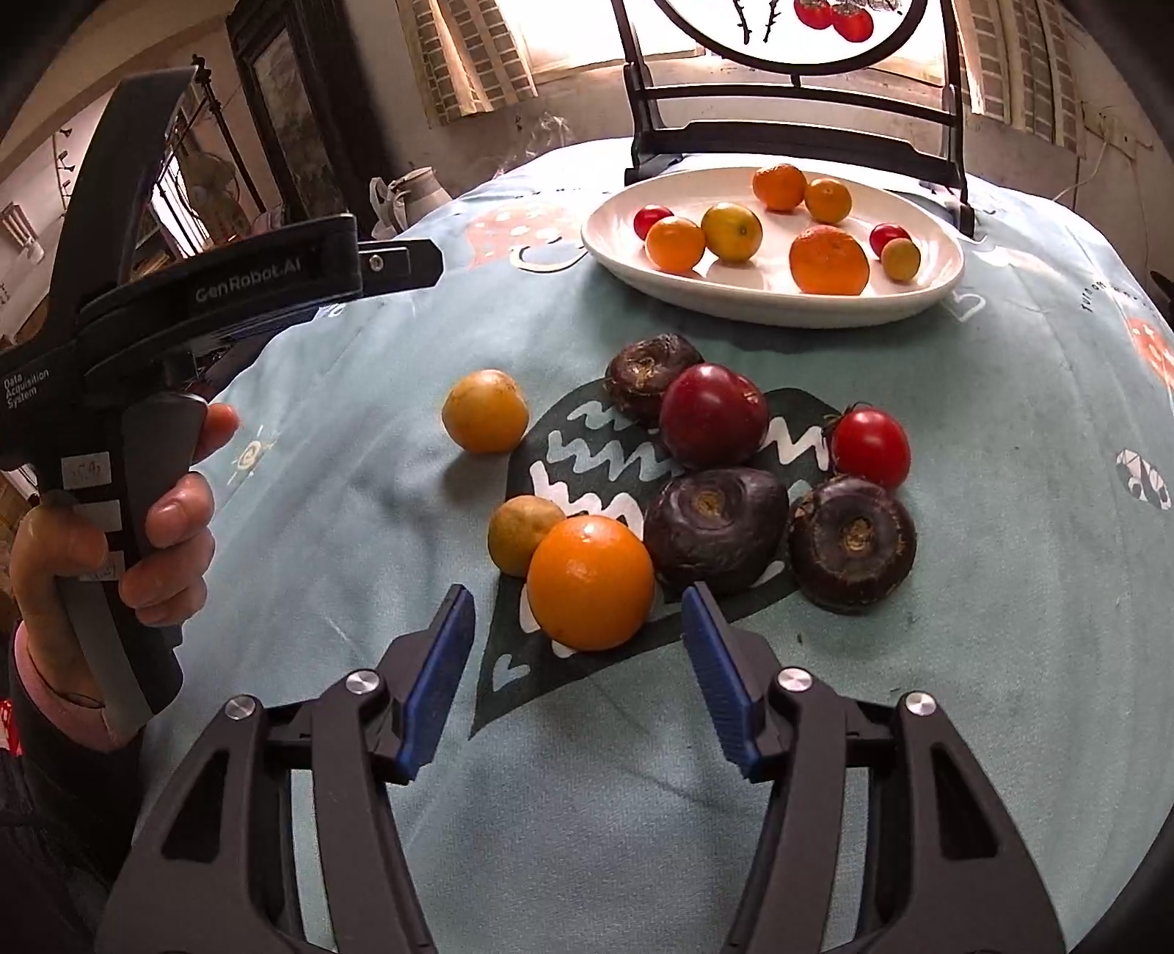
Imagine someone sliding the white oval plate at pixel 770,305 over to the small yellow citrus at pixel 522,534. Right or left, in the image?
left

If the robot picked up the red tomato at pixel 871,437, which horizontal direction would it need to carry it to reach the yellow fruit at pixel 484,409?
left

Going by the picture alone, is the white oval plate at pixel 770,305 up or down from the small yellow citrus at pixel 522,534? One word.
up

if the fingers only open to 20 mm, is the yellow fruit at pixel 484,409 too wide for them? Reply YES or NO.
YES.

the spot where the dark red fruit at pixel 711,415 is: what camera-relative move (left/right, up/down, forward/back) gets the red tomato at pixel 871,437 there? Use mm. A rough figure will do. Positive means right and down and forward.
(-54, -7, +18)

